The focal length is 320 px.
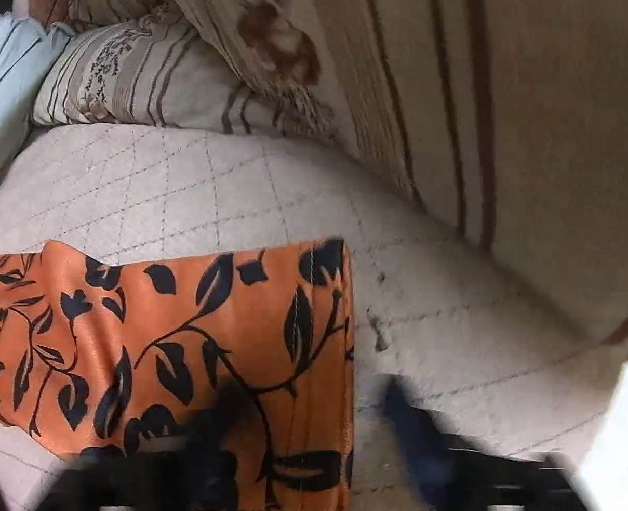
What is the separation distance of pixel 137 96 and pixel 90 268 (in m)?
0.162

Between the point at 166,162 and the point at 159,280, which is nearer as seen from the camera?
the point at 159,280

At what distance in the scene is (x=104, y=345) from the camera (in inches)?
5.06

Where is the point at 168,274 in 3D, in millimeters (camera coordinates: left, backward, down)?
(71, -145, 8)

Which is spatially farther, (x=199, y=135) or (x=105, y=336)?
(x=199, y=135)

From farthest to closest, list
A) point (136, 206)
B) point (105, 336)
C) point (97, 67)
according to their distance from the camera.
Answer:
point (97, 67), point (136, 206), point (105, 336)

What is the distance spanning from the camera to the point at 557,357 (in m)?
0.109

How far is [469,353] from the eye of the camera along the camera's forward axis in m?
0.116

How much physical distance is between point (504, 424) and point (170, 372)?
0.470 feet

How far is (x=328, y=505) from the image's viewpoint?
0.279 feet

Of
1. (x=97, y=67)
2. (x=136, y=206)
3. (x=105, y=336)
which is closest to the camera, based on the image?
(x=105, y=336)

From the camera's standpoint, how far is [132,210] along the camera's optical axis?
0.176 meters

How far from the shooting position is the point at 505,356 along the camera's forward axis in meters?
0.113

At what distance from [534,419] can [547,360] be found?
2.7cm

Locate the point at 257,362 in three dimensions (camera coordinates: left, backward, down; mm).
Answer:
(22, -115, 40)

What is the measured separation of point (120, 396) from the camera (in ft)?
0.391

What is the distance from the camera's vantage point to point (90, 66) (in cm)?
23.9

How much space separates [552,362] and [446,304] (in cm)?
6.0

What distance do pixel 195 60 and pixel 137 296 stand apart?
197 millimetres

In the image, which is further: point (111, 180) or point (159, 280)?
point (111, 180)

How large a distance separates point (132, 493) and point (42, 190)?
272 mm

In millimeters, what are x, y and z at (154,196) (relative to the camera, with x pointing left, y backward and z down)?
(99, -180, -39)

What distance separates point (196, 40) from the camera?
0.718 ft
